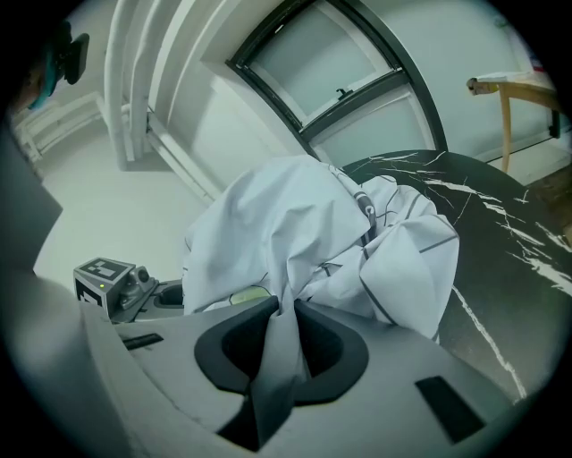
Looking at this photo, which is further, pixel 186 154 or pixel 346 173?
pixel 186 154

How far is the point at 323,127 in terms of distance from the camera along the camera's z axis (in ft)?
2.669

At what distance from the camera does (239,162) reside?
0.943 metres

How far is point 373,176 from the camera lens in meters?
0.255

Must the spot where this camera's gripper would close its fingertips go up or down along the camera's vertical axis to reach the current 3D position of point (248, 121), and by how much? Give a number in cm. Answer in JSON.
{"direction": "up", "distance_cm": 71.1}

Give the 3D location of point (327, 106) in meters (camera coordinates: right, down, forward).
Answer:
(0.291, -0.857, 0.742)

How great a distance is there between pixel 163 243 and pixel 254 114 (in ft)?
4.192

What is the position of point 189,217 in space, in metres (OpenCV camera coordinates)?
(-0.982, -0.103, 1.188)

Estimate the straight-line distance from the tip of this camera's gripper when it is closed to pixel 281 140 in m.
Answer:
0.880

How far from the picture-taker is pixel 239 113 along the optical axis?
2.165 ft

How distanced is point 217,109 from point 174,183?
0.904 metres

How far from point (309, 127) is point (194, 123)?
918 millimetres

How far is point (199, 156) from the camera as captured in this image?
102.8cm

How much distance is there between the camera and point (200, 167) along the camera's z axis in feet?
3.653

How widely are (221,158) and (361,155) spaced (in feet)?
3.646

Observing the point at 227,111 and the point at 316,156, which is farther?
the point at 316,156

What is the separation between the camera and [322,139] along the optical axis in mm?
908

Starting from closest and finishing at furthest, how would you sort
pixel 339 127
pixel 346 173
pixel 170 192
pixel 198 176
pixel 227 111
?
pixel 346 173, pixel 227 111, pixel 339 127, pixel 198 176, pixel 170 192

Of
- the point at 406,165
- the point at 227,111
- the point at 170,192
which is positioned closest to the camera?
the point at 406,165

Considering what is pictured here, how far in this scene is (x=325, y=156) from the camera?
997 millimetres

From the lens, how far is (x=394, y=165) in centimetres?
22.4

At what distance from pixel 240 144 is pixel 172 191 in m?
0.917

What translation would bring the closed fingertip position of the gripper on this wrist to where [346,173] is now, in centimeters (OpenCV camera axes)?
(18.3, -21.1, 25.5)

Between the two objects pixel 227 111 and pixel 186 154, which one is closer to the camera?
pixel 227 111

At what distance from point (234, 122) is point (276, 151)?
35.5 cm

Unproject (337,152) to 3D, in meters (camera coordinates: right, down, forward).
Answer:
(0.401, -0.595, 0.945)

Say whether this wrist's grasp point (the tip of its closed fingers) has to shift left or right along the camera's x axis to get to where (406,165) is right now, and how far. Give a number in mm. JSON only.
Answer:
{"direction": "right", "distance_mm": 240}
